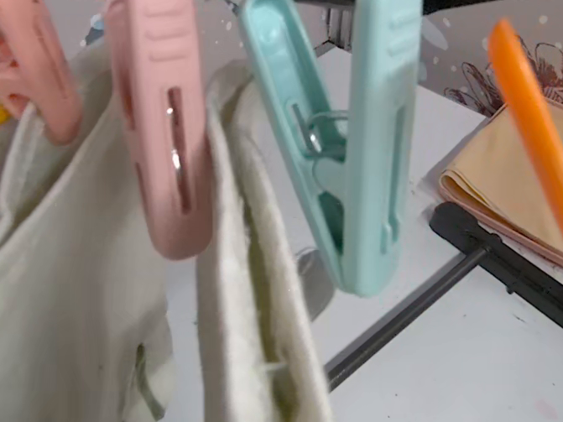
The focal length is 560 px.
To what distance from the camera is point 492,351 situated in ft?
1.668

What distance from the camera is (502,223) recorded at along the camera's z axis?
0.593 m

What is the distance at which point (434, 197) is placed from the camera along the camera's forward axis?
2.105ft

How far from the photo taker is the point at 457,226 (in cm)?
58.8

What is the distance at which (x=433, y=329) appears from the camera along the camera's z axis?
523mm

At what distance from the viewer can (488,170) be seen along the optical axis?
2.116 ft

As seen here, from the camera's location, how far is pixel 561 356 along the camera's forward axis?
1.669 ft

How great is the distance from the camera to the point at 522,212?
59.9 centimetres

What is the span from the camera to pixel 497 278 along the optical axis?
564 mm
